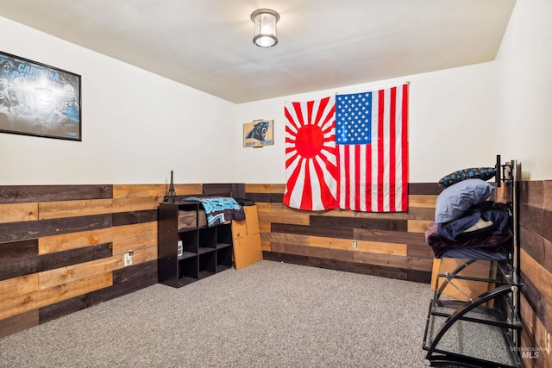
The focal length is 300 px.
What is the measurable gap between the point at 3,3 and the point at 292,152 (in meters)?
3.38

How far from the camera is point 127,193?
3.41 metres

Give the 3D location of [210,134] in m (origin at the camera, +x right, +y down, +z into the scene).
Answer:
(-1.00, -0.75, 4.63)

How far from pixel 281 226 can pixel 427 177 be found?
216cm

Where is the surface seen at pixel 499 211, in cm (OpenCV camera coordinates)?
(152, 19, 206)

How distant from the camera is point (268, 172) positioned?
489 cm

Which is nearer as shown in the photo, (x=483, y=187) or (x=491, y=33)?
(x=483, y=187)

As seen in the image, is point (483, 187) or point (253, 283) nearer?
point (483, 187)

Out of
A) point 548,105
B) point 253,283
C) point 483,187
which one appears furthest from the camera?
point 253,283

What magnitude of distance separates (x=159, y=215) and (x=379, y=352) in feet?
9.15

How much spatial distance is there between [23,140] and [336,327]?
309 centimetres

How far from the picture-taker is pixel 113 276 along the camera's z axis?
324 centimetres

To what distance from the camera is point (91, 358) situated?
6.92ft

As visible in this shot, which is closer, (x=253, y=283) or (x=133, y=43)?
(x=133, y=43)

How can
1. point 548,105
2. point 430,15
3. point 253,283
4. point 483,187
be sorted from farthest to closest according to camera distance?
point 253,283, point 430,15, point 483,187, point 548,105

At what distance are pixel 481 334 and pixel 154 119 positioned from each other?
3947mm

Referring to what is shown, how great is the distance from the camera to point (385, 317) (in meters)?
2.74

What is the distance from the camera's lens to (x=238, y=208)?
4383 millimetres

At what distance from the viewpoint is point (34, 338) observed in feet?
7.92

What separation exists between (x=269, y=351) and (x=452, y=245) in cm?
151

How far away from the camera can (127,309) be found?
2.94 metres

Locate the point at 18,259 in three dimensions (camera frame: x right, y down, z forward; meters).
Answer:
(-2.15, 0.63, 2.54)

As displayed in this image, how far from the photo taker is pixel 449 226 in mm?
2088
